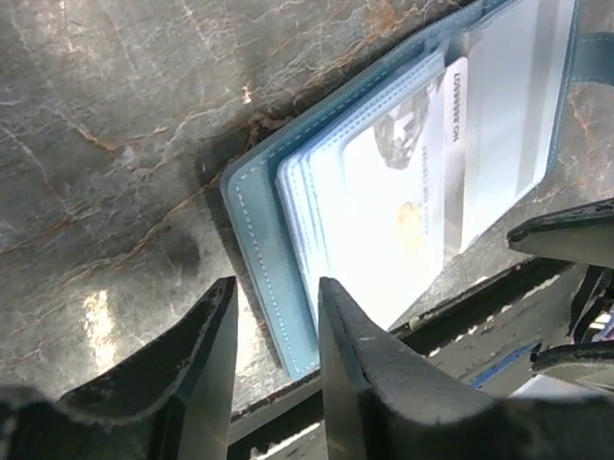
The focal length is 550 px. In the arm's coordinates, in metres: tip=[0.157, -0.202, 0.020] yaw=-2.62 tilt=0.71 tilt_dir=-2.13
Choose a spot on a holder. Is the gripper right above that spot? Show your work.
Holder: at (264, 233)
Spot straight below the gripper: (261, 276)
Gap right in the picture ≈ 0.001 m
Gap up in the picture ≈ 0.014 m
Picture right, in the arm's axes = (cos(yaw), sin(yaw)) = (cos(-2.62), sin(-2.62)) = (-0.867, -0.498)
Picture up, in the arm's axes = (-sin(yaw), cos(yaw)) = (0.498, -0.867)
Move = gap right × picture right + gap up × picture up = 0.001 × (-0.867, -0.498) + 0.014 × (0.498, -0.867) = (0.006, -0.013) m
Goal = tip + move = (0.157, -0.202) + (0.006, -0.013) = (0.163, -0.215) m
Length of the move = √(0.006² + (-0.013)²) = 0.014 m
Lined up (within 0.02 m)? 0.014 < 0.02, so yes
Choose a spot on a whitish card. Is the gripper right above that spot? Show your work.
Whitish card: at (378, 189)
Spot straight below the gripper: (261, 276)
Gap right in the picture ≈ 0.038 m
Gap up in the picture ≈ 0.018 m
Picture right, in the arm's axes = (cos(yaw), sin(yaw)) = (cos(-2.62), sin(-2.62)) = (-0.867, -0.498)
Picture up, in the arm's axes = (-sin(yaw), cos(yaw)) = (0.498, -0.867)
Move = gap right × picture right + gap up × picture up = 0.038 × (-0.867, -0.498) + 0.018 × (0.498, -0.867) = (-0.024, -0.035) m
Goal = tip + move = (0.157, -0.202) + (-0.024, -0.035) = (0.133, -0.237) m
Length of the move = √((-0.024)² + (-0.035)²) = 0.042 m
Lined up (within 0.02 m)? 0.042 ≥ 0.02, so no
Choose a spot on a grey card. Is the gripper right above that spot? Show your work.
Grey card: at (516, 82)
Spot straight below the gripper: (261, 276)
Gap right in the picture ≈ 0.107 m
Gap up in the picture ≈ 0.035 m
Picture right, in the arm's axes = (cos(yaw), sin(yaw)) = (cos(-2.62), sin(-2.62)) = (-0.867, -0.498)
Picture up, in the arm's axes = (-sin(yaw), cos(yaw)) = (0.498, -0.867)
Move = gap right × picture right + gap up × picture up = 0.107 × (-0.867, -0.498) + 0.035 × (0.498, -0.867) = (-0.075, -0.084) m
Goal = tip + move = (0.157, -0.202) + (-0.075, -0.084) = (0.082, -0.286) m
Length of the move = √((-0.075)² + (-0.084)²) = 0.113 m
Lined up (within 0.02 m)? 0.113 ≥ 0.02, so no
